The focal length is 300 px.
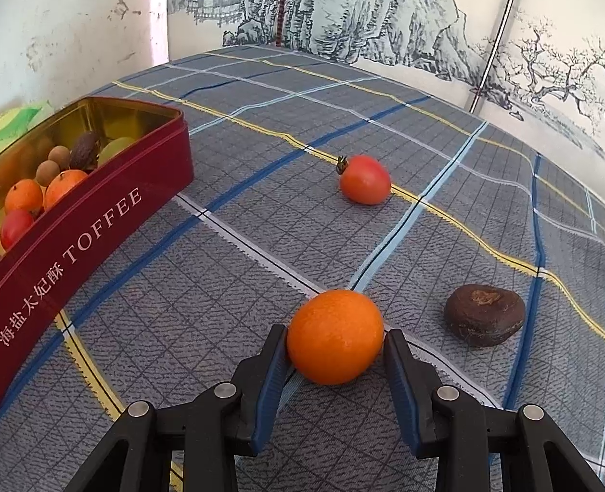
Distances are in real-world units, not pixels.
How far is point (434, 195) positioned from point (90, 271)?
0.807ft

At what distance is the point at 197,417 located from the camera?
0.064 metres

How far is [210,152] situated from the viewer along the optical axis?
0.229 metres

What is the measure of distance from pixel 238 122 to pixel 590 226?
42.2cm

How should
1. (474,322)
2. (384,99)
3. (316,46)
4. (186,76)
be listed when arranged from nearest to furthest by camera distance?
(474,322) < (384,99) < (186,76) < (316,46)

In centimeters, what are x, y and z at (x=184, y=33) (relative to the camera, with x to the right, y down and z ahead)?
(-41.0, -69.4, 73.5)

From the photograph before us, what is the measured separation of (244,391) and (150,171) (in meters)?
0.142

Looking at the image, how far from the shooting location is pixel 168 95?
1.075 ft

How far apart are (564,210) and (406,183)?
214 millimetres

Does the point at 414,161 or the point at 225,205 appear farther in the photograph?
the point at 414,161

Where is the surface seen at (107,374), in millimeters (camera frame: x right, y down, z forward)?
(-92, 57, 106)

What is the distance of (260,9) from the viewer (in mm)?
581

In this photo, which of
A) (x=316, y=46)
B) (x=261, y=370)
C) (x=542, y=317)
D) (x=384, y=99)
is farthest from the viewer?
(x=316, y=46)

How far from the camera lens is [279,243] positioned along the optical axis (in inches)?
6.57

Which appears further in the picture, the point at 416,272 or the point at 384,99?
the point at 384,99

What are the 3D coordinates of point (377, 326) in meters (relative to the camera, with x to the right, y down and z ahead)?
(0.027, 0.030, 0.103)

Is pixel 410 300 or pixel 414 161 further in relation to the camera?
pixel 414 161

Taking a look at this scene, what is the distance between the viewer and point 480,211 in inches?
8.14

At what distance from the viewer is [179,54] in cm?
80.2

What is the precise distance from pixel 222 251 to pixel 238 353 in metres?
0.060

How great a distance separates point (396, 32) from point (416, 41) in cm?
4.4

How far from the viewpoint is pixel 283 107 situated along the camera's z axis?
0.997ft

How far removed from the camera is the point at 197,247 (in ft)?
0.526
